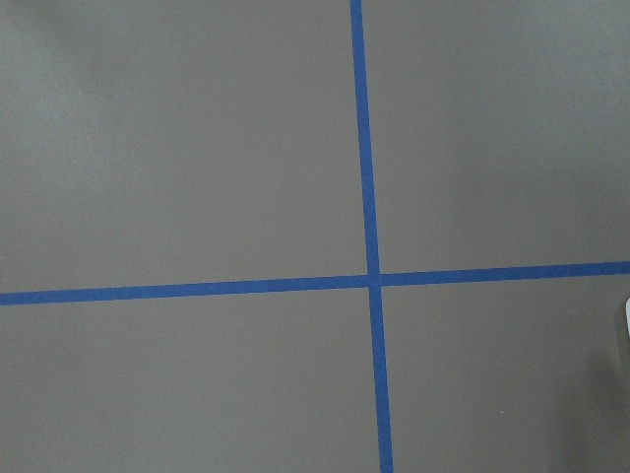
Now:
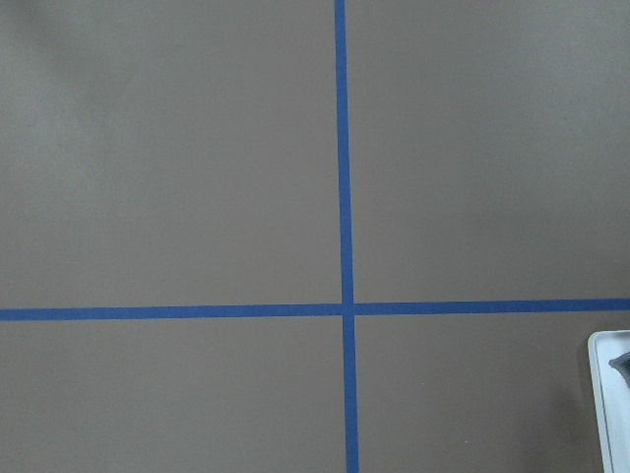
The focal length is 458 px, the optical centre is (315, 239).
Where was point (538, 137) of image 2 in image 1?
[568, 94]
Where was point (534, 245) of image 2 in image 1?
[566, 208]
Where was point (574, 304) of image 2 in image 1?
[610, 268]
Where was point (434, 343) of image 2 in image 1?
[465, 312]
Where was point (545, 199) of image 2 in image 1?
[577, 159]
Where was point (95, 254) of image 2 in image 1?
[109, 232]
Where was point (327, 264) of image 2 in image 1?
[350, 234]
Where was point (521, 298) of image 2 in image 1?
[554, 262]
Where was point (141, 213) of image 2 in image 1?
[154, 188]
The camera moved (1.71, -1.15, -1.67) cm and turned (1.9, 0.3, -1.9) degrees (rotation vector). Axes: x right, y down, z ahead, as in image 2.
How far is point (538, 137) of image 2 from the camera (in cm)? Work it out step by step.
Match in image 1: (568, 94)
Lens distortion: small
With the camera's turn undone = (568, 94) rotated by (-1.9, -0.3, 1.9) degrees = (567, 119)
Parallax in x = 567 − 538 = 29 px
Pixels from centre = 567 − 315 = 252 px
Depth = (focal length × move right − pixels from centre × move ahead) / parallax = (458 × 1.71 − 252 × (-1.67)) / 29 = (783.18 − (-420.84)) / 29 = 1204.02 / 29 = 41.5 cm
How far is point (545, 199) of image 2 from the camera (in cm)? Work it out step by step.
Match in image 1: (577, 159)
Lens distortion: small
With the camera's turn undone = (577, 159) rotated by (-1.9, -0.3, 1.9) degrees = (575, 183)
Parallax in x = 575 − 545 = 30 px
Pixels from centre = 575 − 315 = 260 px
Depth = (focal length × move right − pixels from centre × move ahead) / parallax = (458 × 1.71 − 260 × (-1.67)) / 30 = (783.18 − (-434.2)) / 30 = 1217.38 / 30 = 40.6 cm
